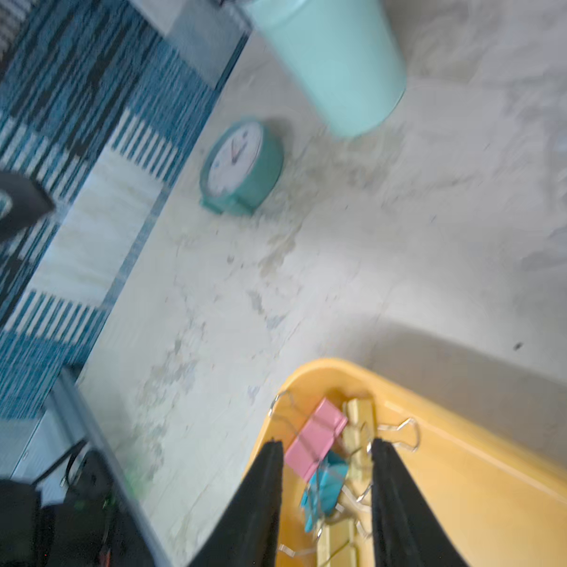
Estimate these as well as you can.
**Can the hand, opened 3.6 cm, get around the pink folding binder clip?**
Yes.

